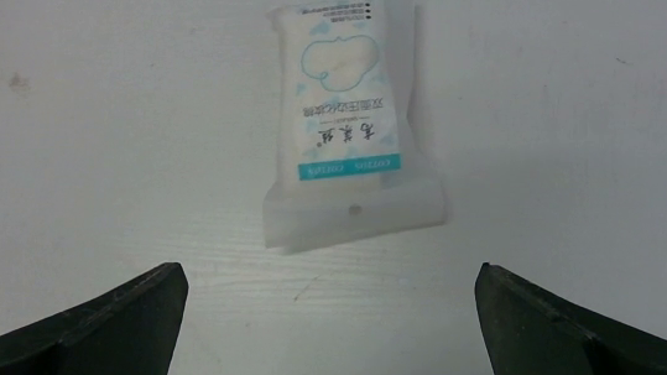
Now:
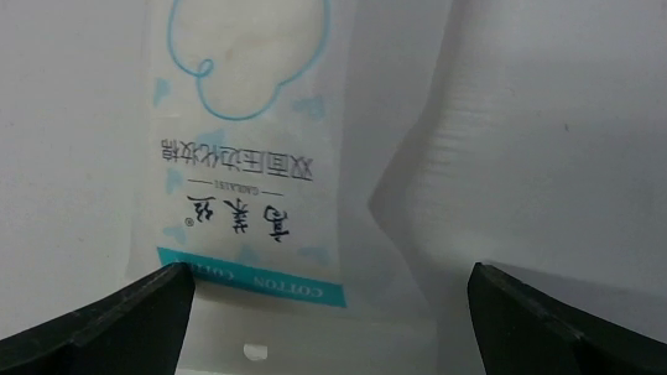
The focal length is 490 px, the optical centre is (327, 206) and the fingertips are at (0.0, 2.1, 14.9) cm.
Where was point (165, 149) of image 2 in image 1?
[305, 112]
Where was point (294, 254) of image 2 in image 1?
[376, 144]
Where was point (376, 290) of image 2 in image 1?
[413, 160]
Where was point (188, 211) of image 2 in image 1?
[319, 139]
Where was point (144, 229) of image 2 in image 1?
[289, 157]
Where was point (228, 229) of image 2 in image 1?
[341, 142]
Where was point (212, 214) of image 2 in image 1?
[332, 137]
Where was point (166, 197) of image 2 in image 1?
[306, 135]
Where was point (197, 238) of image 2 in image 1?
[323, 152]
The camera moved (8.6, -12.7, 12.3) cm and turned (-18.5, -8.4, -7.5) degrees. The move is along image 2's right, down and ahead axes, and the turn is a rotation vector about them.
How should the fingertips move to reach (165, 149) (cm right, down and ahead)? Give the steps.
Match in image 1: (305, 112)
Lens distortion: small
Corrected for the turn = (305, 112) rotated by (18.5, 8.4, 7.5) degrees = (405, -68)
Disparity in x = 405 - 165 = 240 px
Pixels from centre = 405 - 327 = 78 px
Depth = (focal length * move right - pixels from centre * move ahead) / disparity = (490 * 8.6 - 78 * 12.3) / 240 = (4214 - 959.4) / 240 = 3254.6 / 240 = 13.6 cm
Right of the camera = (x - centre x) * depth / focal length = (165 - 327) * 13.6 / 490 = -4.5 cm
Down from the camera = (y - centre y) * depth / focal length = (149 - 206) * 13.6 / 490 = -1.6 cm
Offset = (right, down, depth) - fingertips = (-4.5, -1.6, 13.6) - (0.0, 2.1, 14.9) = (-4.5, -3.7, -1.3) cm
Between the fingers? no
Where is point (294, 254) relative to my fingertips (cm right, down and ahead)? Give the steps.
Match in image 1: (376, 144)
Lens distortion: small
Corrected for the turn = (376, 144) rotated by (18.5, 8.4, 7.5) degrees = (480, -21)
Disparity in y = -21 - 254 = -275 px
Pixels from centre = -21 - 206 = -227 px
Depth = (focal length * move down - pixels from centre * move ahead) / disparity = (490 * (-12.7) - (-227) * 12.3) / (-275) = (-6223 - (-2792.1)) / (-275) = -3430.9 / (-275) = 12.5 cm
Right of the camera = (x - centre x) * depth / focal length = (294 - 327) * 12.5 / 490 = -0.8 cm
Down from the camera = (y - centre y) * depth / focal length = (254 - 206) * 12.5 / 490 = 1.2 cm
Offset = (right, down, depth) - fingertips = (-0.8, 1.2, 12.5) - (0.0, 2.1, 14.9) = (-0.8, -0.9, -2.4) cm
Between the fingers? no
